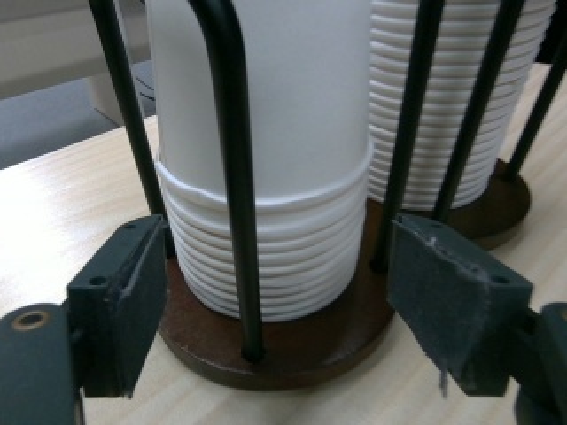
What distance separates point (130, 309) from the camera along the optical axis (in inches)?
2.67

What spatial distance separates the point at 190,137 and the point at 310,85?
3.6 cm

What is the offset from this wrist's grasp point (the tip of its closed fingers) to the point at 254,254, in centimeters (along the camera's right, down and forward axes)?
(-0.7, 0.3, -1.7)

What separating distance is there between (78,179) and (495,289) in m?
0.243

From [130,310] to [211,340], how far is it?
70 mm

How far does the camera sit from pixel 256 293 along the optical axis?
0.106 metres

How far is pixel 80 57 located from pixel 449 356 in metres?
1.529

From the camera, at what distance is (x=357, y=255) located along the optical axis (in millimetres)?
152

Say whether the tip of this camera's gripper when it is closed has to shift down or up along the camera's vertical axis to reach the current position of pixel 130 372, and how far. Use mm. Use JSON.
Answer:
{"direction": "down", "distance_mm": 22}

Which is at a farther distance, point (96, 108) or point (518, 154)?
point (96, 108)

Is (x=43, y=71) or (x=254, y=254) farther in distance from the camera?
(x=43, y=71)

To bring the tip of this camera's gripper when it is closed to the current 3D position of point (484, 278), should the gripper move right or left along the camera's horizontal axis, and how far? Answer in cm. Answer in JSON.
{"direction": "right", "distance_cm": 3.5}

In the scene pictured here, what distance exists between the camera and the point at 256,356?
0.408ft

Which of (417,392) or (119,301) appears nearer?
(119,301)

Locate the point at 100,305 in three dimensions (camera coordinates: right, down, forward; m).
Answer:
(-0.030, 0.015, 0.061)

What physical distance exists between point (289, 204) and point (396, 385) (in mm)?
76

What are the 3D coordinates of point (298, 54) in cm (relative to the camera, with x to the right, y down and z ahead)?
(0.3, -3.8, 9.2)

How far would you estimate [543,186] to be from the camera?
9.03 inches

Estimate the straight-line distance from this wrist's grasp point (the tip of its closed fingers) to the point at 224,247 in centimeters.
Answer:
1.9

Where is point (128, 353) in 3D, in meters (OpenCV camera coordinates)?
(-0.028, 0.026, 0.067)

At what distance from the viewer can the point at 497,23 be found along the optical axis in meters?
0.125

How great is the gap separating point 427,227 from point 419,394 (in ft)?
0.238

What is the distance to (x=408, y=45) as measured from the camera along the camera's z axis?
149 mm

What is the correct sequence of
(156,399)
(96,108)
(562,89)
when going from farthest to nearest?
(96,108) > (562,89) > (156,399)

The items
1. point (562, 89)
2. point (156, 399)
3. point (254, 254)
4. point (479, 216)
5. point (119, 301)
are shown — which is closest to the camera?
point (119, 301)

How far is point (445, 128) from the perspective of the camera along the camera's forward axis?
166 millimetres

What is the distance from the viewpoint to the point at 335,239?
12.7cm
